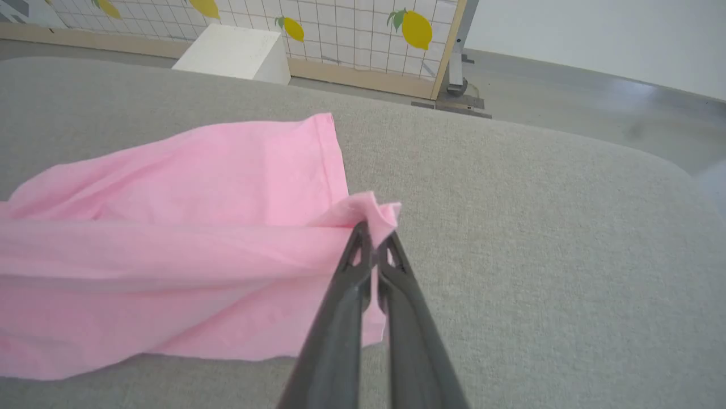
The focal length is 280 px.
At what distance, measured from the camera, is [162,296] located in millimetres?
190

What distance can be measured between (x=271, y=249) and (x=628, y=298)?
29.8 cm

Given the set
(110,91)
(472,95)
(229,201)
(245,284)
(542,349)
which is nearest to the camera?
(245,284)

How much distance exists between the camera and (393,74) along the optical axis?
82.3 centimetres

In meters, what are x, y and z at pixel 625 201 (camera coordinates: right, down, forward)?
(0.278, -0.001, 0.289)

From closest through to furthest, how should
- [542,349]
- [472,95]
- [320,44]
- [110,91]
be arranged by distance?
[542,349] → [110,91] → [320,44] → [472,95]

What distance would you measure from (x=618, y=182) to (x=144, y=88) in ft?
1.891

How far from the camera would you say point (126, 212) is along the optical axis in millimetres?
235

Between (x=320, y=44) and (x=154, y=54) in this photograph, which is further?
(x=154, y=54)

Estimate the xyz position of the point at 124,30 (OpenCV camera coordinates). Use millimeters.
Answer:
(-779, -561, 873)

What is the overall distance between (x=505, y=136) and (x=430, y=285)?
0.214 m

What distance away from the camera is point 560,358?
209mm

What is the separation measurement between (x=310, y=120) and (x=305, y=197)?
102mm

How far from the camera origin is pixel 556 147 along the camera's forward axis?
0.330 metres

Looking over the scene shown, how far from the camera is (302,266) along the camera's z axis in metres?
0.154

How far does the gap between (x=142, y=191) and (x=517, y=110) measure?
3.244ft

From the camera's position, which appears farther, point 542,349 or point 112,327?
point 542,349

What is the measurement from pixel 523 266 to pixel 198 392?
27.0 cm

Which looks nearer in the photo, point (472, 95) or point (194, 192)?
point (194, 192)

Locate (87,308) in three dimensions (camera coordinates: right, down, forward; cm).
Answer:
(-19.3, 7.4, 18.8)

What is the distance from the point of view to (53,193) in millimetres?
231

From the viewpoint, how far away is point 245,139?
29.0 cm

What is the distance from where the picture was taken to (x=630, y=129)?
0.873 metres
